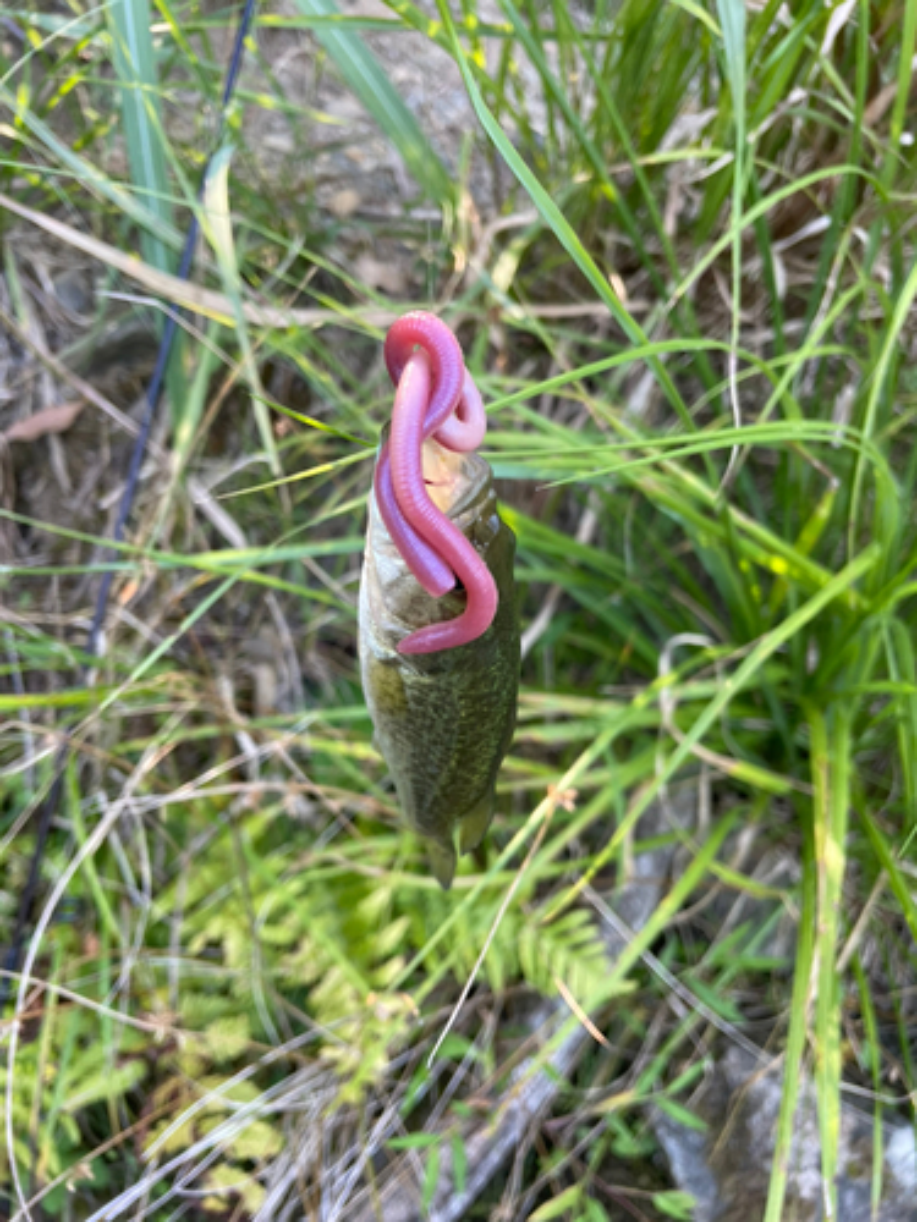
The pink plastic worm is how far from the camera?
228 mm.
